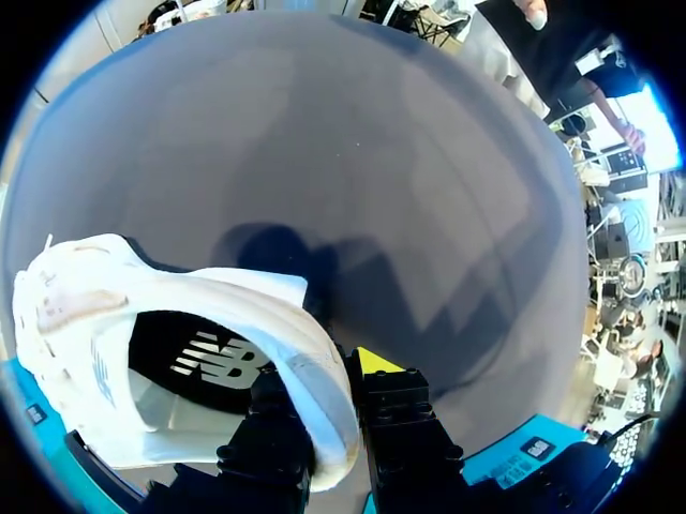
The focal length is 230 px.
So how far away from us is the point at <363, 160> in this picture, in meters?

0.174 m.

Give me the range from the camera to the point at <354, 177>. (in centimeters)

17.1 cm.

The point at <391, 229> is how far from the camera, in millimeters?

175 mm.

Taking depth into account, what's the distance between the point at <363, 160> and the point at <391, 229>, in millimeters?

62 mm.

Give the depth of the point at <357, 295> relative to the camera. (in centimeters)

16.6 cm.

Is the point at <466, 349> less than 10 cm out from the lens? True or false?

False.

